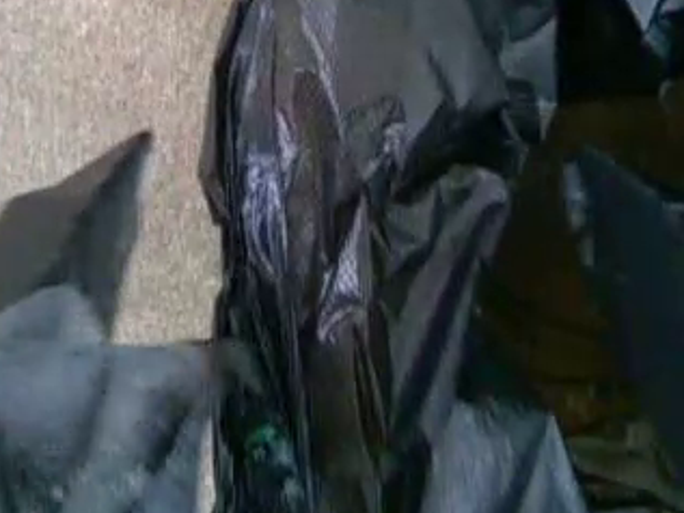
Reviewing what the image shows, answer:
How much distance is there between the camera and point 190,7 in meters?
0.35

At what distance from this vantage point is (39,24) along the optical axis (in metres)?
0.33

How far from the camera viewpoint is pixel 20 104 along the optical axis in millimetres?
329

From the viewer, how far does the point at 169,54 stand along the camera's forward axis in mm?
350

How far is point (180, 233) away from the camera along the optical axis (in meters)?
0.35

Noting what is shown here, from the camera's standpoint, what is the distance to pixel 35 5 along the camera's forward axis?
1.078ft

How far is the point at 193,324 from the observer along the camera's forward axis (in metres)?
0.36

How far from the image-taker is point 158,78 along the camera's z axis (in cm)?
34.9

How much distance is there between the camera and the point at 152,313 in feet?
1.16
